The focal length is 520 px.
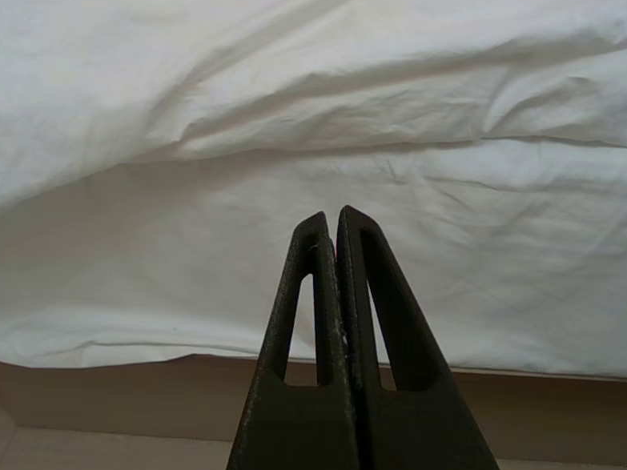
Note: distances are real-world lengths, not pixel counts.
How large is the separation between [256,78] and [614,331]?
430 millimetres

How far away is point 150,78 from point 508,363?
44.9 cm

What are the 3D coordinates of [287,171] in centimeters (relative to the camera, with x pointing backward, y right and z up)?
(-46.7, -2.4, 5.6)

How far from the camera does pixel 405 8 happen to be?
43.3 cm

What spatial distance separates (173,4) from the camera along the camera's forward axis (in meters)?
0.422

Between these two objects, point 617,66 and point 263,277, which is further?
point 263,277

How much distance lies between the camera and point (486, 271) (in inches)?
20.39

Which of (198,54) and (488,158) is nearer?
(198,54)

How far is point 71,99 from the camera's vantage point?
1.233 ft

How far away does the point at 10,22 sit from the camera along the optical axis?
0.398 meters

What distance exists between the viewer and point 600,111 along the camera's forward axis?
453mm

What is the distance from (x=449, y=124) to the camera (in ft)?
1.463

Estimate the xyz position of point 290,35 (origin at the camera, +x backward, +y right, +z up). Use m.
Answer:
(-0.416, -0.019, 0.156)

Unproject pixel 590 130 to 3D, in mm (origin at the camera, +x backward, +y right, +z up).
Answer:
(-462, 234, 88)

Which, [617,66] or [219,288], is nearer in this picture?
[617,66]

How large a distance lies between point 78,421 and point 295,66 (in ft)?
2.242

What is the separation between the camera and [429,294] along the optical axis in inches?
20.98

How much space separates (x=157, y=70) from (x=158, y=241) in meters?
0.183

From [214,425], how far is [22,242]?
42.6cm

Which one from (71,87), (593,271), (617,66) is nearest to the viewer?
(71,87)

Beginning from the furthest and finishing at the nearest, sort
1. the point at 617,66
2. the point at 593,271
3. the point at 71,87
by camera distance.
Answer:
1. the point at 593,271
2. the point at 617,66
3. the point at 71,87

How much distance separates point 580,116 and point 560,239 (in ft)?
0.368

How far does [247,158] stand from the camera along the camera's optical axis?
0.459 metres
